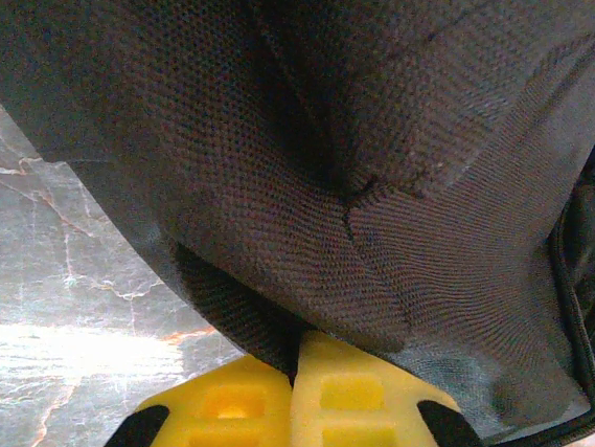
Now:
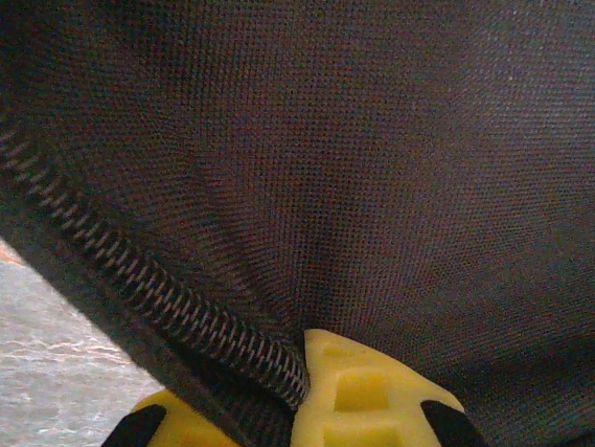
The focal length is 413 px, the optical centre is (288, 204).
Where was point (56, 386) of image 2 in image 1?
out of view
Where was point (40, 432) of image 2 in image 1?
out of view
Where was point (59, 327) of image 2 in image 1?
out of view
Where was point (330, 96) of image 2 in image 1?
out of view
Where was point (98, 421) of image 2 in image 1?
out of view
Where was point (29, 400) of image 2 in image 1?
out of view
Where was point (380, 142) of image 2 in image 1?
out of view
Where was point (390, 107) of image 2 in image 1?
out of view
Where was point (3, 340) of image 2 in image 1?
out of view
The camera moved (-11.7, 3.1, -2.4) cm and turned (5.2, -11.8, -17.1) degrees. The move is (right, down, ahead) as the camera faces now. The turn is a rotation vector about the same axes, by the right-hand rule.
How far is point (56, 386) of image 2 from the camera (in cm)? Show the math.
Match in image 1: out of view, so can't triangulate
Estimated depth ≈ 18.4 cm
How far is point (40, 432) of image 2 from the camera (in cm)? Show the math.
Match in image 1: out of view, so can't triangulate
Estimated depth ≈ 18.8 cm
